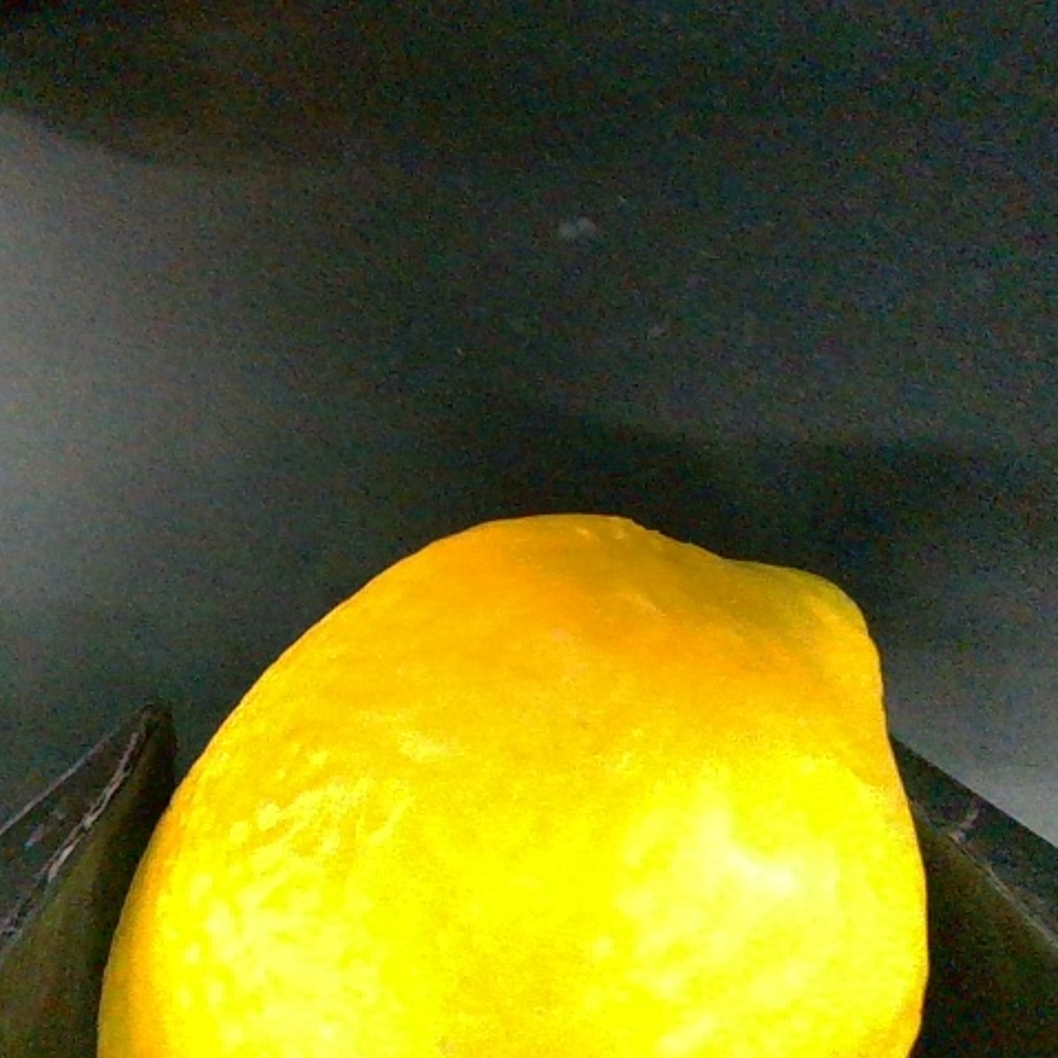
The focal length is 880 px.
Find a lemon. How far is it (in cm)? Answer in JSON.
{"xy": [522, 820], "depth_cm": 6.0}
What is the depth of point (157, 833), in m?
0.076
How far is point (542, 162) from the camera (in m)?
0.116
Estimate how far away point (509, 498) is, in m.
0.115
